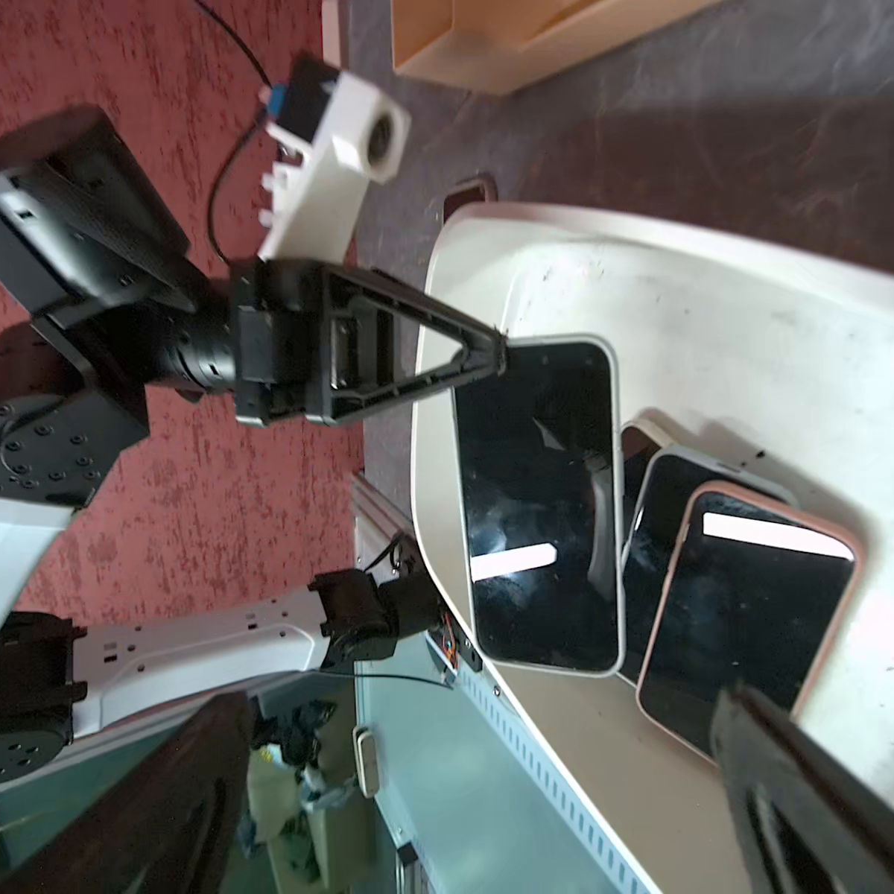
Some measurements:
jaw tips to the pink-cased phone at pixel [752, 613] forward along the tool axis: 12.4 cm
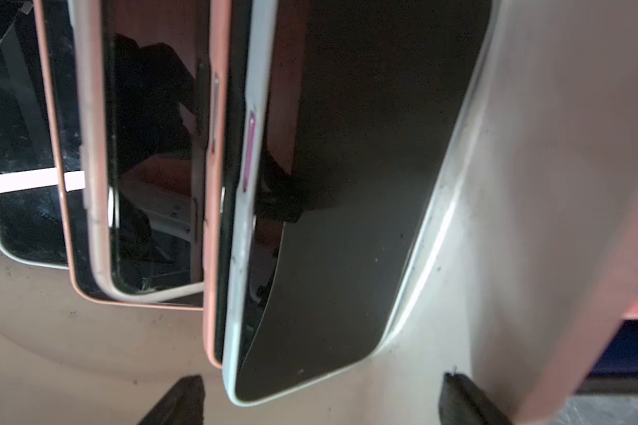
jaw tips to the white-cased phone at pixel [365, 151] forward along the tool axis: 5.1 cm
